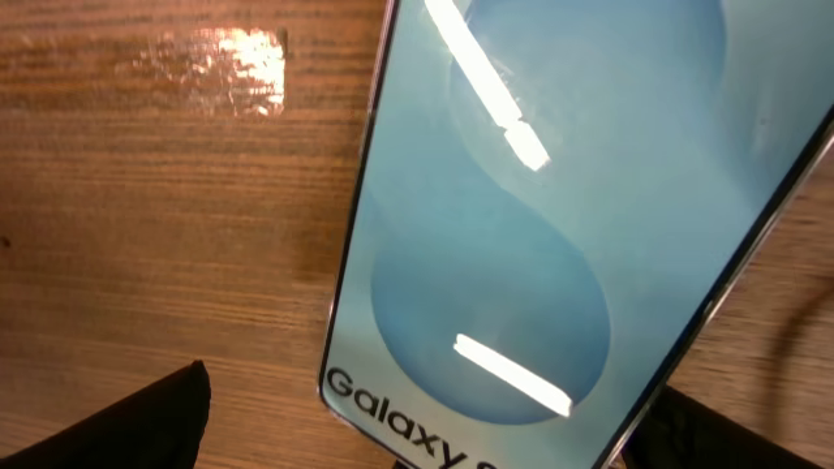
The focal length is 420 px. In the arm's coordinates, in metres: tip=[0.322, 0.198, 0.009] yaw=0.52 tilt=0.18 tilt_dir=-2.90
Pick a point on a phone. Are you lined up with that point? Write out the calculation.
Phone: pixel (597, 136)
Going straight down, the gripper lands at: (421, 353)
Error right in the image ≈ 0.033 m
Error up in the image ≈ 0.055 m
Image right, in the arm's axes = (cos(yaw), sin(yaw)) = (cos(0.52), sin(0.52)) = (0.868, 0.497)
Image up, in the arm's axes = (-sin(yaw), cos(yaw)) = (-0.497, 0.868)
Move = error right · image right + error up · image up = 0.033 · (0.868, 0.497) + 0.055 · (-0.497, 0.868) = (0.001, 0.064) m
Goal = tip + move = (0.322, 0.198) + (0.001, 0.064) = (0.323, 0.262) m
Distance to move = √(0.001² + 0.064²) = 0.064 m
Lined up (within 0.02 m)? 0.064 ≥ 0.02, so no
